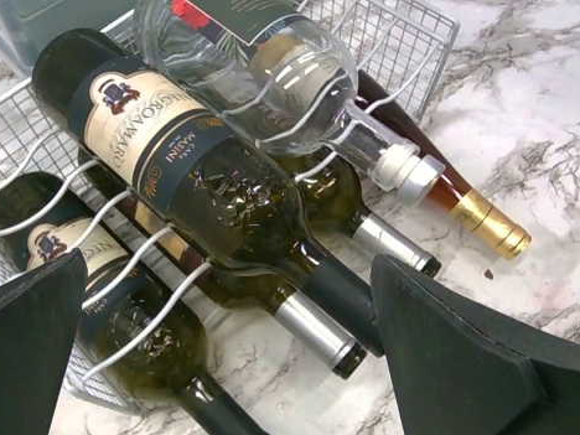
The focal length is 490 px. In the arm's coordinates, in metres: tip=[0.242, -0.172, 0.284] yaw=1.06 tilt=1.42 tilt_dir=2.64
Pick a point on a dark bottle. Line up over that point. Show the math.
Dark bottle: pixel (185, 161)
Going straight down, the gripper lands at: (254, 407)
Offset right in the image ≈ -0.035 m
Offset up in the image ≈ 0.107 m
Image right, in the arm's axes = (cos(yaw), sin(yaw)) = (cos(1.06), sin(1.06)) = (0.489, 0.872)
Image up, in the arm's axes = (-sin(yaw), cos(yaw)) = (-0.872, 0.489)
Move = offset right × image right + offset up × image up = -0.035 × (0.489, 0.872) + 0.107 × (-0.872, 0.489) = (-0.110, 0.022) m
Target = tip + move = (0.242, -0.172) + (-0.110, 0.022) = (0.132, -0.150) m
Length of the move = √((-0.110)² + 0.022²) = 0.112 m
Lined up before moving (within 0.02 m)? 0.112 ≥ 0.02, so no
